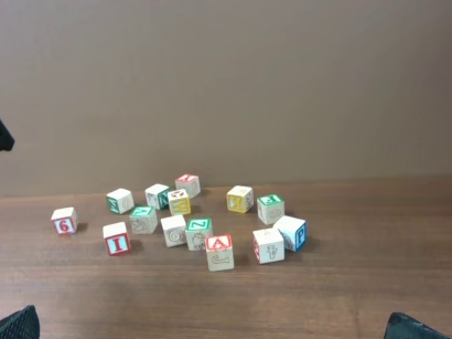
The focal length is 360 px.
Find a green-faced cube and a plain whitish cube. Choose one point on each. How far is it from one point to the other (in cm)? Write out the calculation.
Green-faced cube: pixel (198, 230), depth ≈ 45.7 cm
Plain whitish cube: pixel (270, 250), depth ≈ 41.6 cm
Difference in the image plane ≈ 8.7 cm
Depth difference = 45.7 - 41.6 = 4.1 cm
Straight-line distance = √(difference in the image plane² + depth difference²) = √(8.7² + 4.1²) = 9.6 cm
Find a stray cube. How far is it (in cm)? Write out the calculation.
Location: (292, 226)
Edge pixels: (284, 215), (301, 245)
Size in pixels = √((301 - 284)² + (245 - 215)²) = 34 px
Actual size ≈ 4.3 cm
Distance from the camera = focal length × actual size / size in pixels = 360 × 4.3 / 34 = 45.5 cm
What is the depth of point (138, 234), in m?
0.521
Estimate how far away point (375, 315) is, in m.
0.333
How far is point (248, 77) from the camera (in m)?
0.556
